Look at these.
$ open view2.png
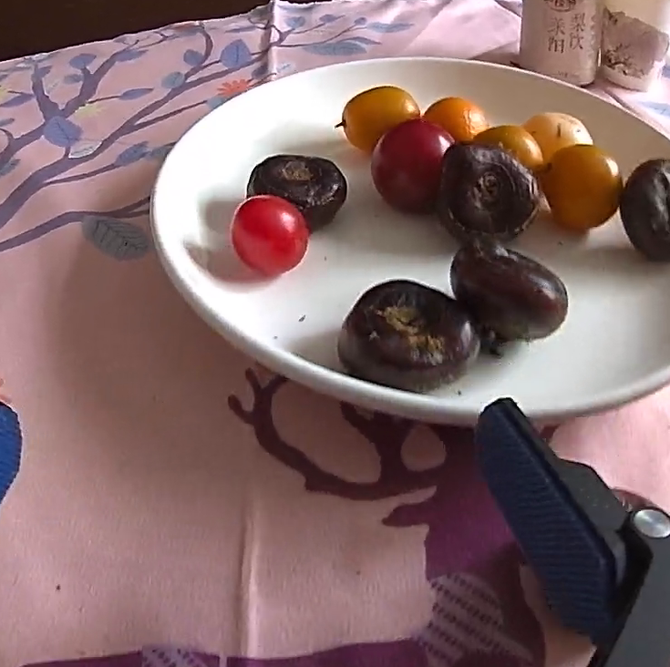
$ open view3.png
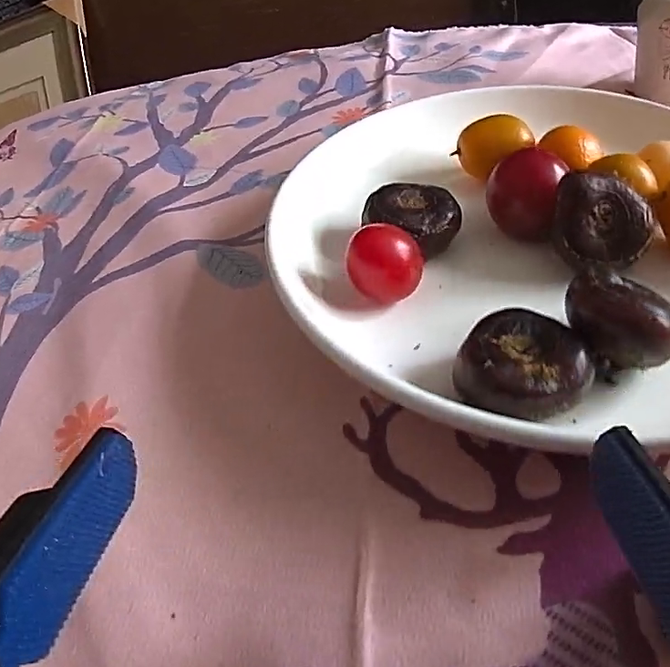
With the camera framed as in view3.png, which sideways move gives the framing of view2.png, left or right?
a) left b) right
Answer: b
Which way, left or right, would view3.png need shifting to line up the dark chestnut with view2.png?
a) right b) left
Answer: b
